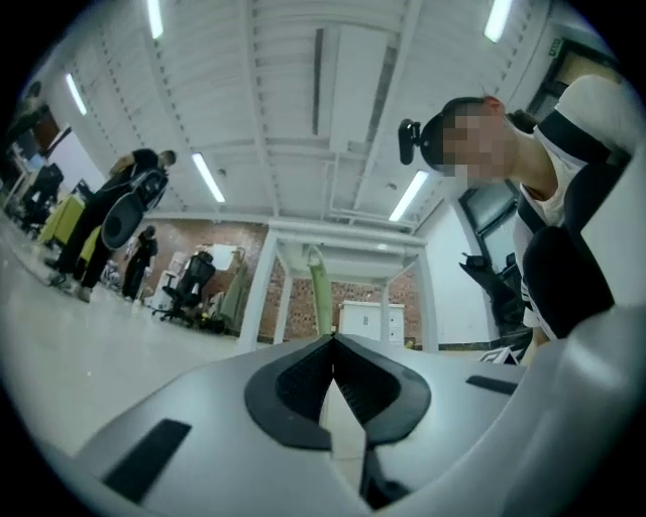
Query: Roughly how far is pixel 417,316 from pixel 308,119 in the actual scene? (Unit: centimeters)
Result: About 398.6 cm.
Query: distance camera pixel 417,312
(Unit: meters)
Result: About 2.758 m.
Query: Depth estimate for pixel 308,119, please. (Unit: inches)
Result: About 71.3 in.
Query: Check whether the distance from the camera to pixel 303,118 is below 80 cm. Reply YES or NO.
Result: NO.
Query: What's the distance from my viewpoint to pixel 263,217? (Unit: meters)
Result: About 3.464 m.
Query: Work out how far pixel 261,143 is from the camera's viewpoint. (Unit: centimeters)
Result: About 204.2 cm.
